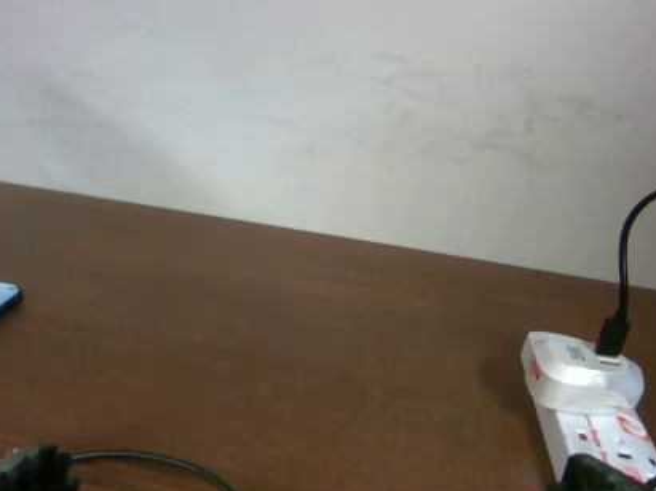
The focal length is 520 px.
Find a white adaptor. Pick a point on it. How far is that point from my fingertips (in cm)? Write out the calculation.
Where the fingertips would meet: at (313, 475), depth ~ 9.5 cm
White adaptor: at (586, 388), depth ~ 33.7 cm
Forward = object depth - fingertip depth = 33.7 - 9.5 = 24.2 cm
Right of the fingertips ~ 17.8 cm
Down from the fingertips ~ 3.3 cm
Straight-line distance = sqrt(forward**2 + right**2 + down**2) = sqrt(24.2**2 + 17.8**2 + 3.3**2) = 30.2 cm
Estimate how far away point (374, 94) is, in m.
0.549
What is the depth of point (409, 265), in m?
0.584
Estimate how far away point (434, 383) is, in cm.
40.0
